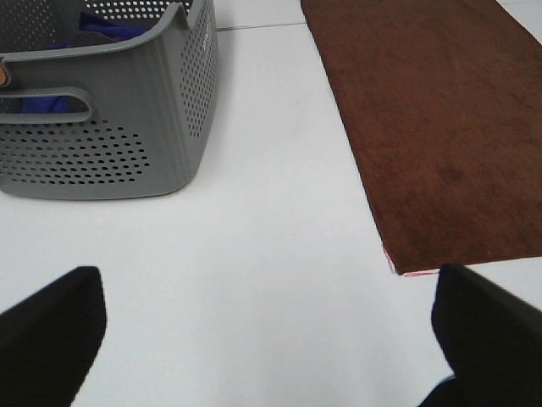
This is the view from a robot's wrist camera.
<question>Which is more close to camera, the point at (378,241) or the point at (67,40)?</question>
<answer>The point at (378,241).</answer>
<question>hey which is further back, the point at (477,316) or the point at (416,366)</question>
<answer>The point at (416,366).</answer>
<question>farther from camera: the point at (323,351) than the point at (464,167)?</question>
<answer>No.</answer>
